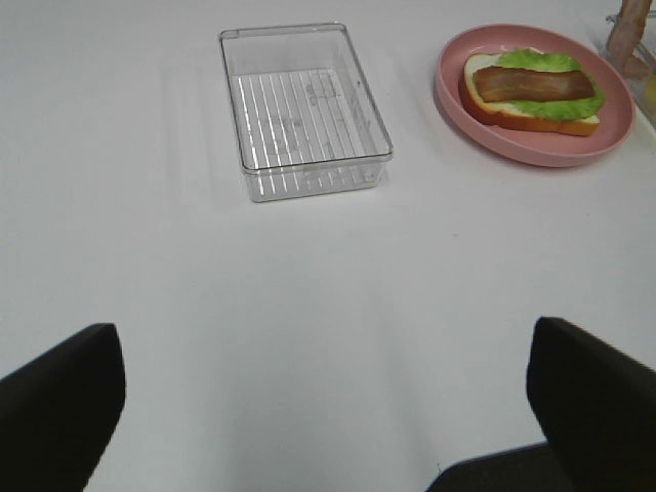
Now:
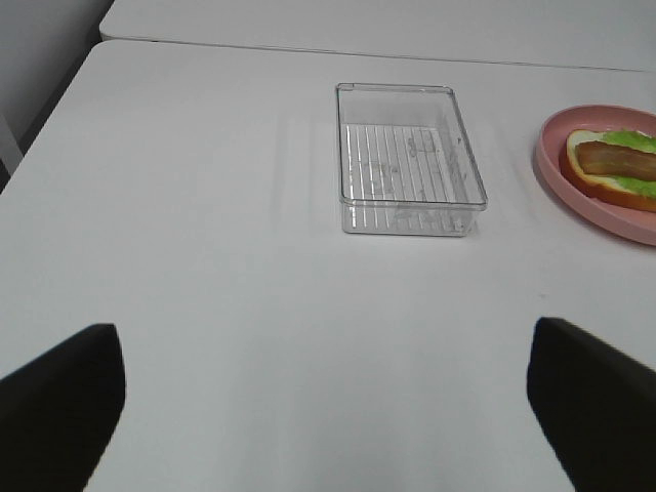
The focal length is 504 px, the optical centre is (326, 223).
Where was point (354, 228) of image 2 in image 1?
[262, 196]
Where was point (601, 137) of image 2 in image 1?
[496, 61]
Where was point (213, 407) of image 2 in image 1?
[140, 421]
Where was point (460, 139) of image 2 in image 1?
[360, 83]
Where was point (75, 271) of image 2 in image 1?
out of view
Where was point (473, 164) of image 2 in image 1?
[375, 110]
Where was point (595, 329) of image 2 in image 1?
[506, 261]
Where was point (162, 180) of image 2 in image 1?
[35, 173]
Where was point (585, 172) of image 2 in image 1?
[485, 101]
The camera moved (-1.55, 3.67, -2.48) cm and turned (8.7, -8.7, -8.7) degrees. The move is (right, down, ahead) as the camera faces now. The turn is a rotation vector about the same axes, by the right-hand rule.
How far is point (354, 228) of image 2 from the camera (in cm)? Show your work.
Match in image 1: (262, 196)
Lens distortion: small
With the camera's turn undone = (262, 196) rotated by (-8.7, 8.7, 8.7) degrees = (338, 269)
Parallax in y = 269 - 228 = 41 px
Pixels from centre = 269 - 223 = 46 px
Depth = (focal length × move down - pixels from centre × move ahead) / parallax = (504 × 3.67 - 46 × (-2.48)) / 41 = (1849.68 - (-114.08)) / 41 = 1963.76 / 41 = 47.9 cm
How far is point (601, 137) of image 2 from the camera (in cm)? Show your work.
Match in image 1: (496, 61)
Lens distortion: small
With the camera's turn undone = (496, 61) rotated by (-8.7, 8.7, 8.7) degrees = (597, 168)
Parallax in y = 168 - 137 = 31 px
Pixels from centre = 168 - 223 = -55 px
Depth = (focal length × move down - pixels from centre × move ahead) / parallax = (504 × 3.67 - (-55) × (-2.48)) / 31 = (1849.68 - 136.4) / 31 = 1713.28 / 31 = 55.3 cm
